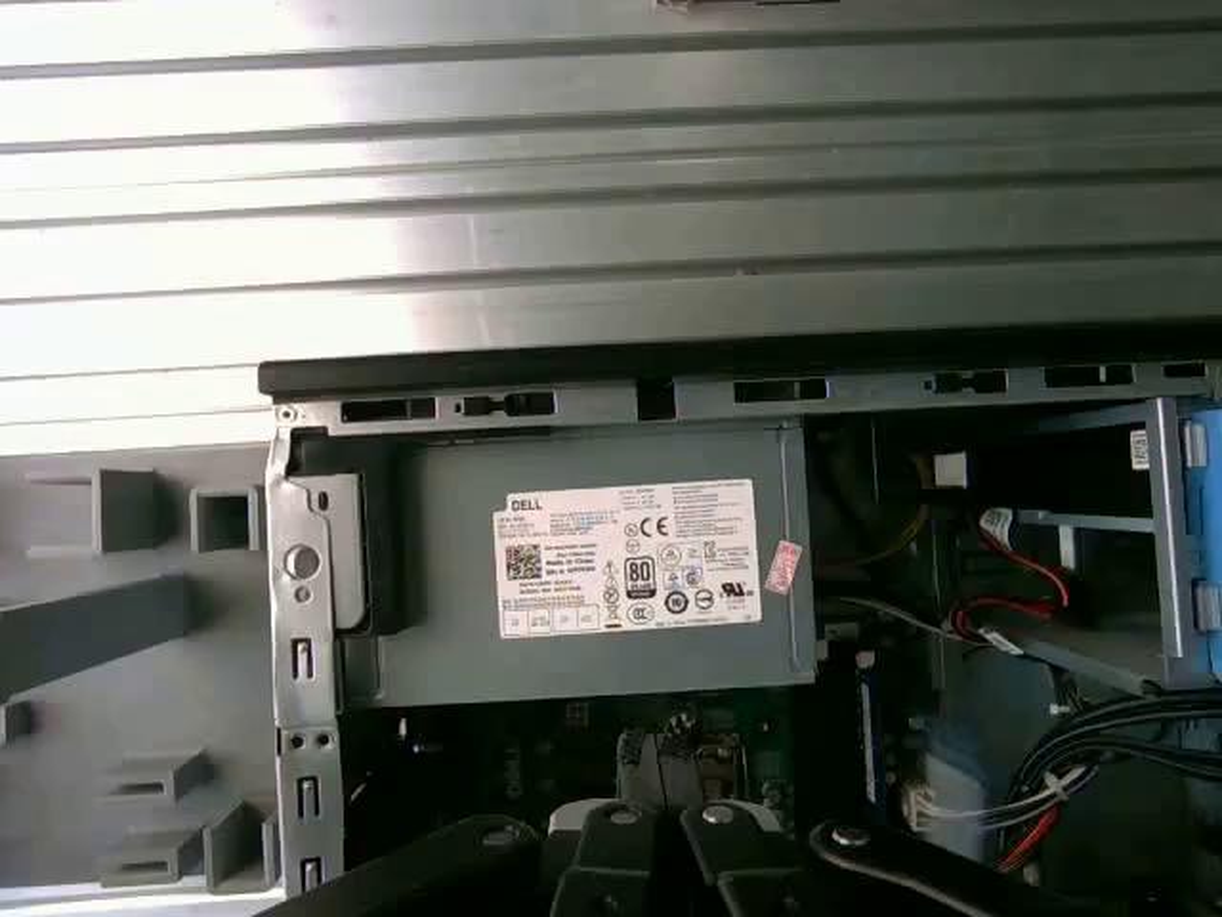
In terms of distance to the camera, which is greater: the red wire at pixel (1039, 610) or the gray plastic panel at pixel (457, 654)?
The red wire.

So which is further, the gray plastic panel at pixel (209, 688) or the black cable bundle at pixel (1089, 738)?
The gray plastic panel.

